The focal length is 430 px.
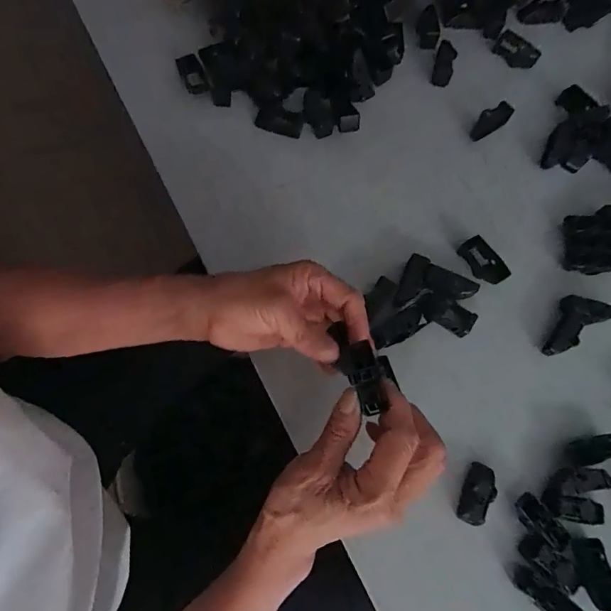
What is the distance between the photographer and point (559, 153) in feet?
1.498

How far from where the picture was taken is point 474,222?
0.421 metres

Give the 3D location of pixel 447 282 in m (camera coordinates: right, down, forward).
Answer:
(0.127, -0.021, 0.385)

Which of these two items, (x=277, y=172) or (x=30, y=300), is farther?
(x=277, y=172)

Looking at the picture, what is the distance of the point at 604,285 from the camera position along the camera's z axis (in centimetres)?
41.1

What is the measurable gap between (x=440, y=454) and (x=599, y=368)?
0.732 ft

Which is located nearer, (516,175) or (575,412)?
(575,412)

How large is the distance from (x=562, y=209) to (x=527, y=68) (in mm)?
185

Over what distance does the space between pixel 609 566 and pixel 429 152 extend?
0.390m

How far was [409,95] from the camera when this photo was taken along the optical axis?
0.466 meters

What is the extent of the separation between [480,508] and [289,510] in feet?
0.547

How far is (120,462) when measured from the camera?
0.532 meters

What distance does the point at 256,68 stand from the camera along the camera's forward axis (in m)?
0.470

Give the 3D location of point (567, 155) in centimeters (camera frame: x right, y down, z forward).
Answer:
(27.8, -15.9, 45.6)

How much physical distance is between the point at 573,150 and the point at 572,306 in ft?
0.595

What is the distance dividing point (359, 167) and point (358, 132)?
0.038 metres

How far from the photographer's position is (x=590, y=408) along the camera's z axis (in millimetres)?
378

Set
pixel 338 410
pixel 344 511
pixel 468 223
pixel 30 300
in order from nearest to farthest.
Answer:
pixel 344 511 < pixel 338 410 < pixel 30 300 < pixel 468 223

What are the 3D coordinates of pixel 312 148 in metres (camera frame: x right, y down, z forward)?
(0.008, -0.165, 0.454)

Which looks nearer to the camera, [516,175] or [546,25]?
[516,175]

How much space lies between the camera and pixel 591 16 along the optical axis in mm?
525

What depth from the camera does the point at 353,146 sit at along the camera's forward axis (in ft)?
1.473

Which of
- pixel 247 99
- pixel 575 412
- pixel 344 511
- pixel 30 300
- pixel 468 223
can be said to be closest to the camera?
pixel 344 511
